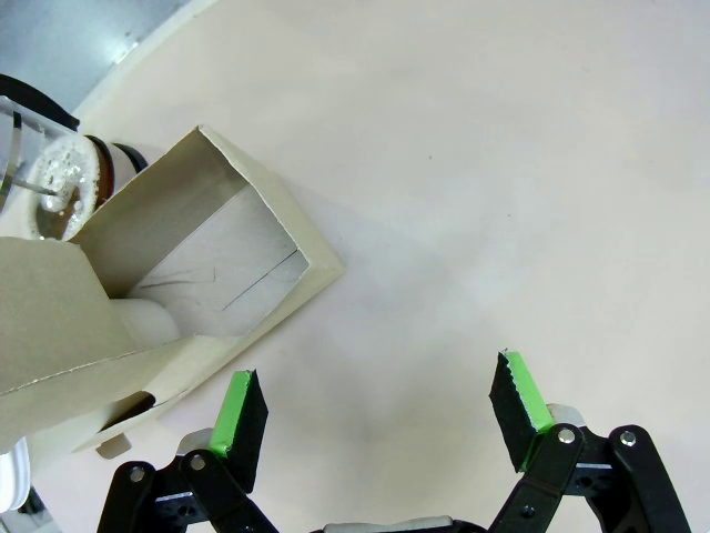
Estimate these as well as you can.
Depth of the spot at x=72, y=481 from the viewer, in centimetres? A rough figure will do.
27 cm

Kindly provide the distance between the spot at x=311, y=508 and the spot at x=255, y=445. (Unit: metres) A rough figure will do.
0.16 m

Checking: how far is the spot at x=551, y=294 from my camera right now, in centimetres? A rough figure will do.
22 cm

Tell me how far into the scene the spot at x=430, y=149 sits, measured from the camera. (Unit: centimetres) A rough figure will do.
24 cm

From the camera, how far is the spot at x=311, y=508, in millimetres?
236 mm

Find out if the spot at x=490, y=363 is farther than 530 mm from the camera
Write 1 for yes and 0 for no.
0

